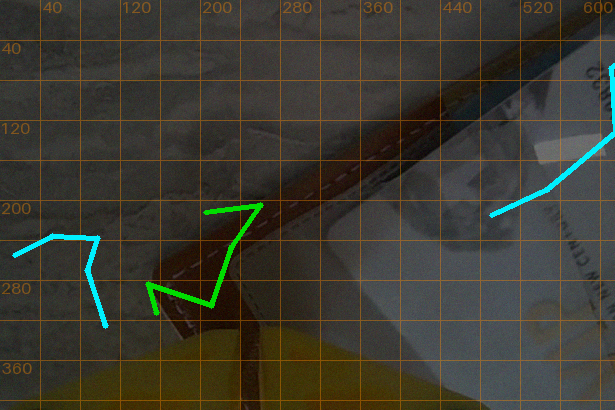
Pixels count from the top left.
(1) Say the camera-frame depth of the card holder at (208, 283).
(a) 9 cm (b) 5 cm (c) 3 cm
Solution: a
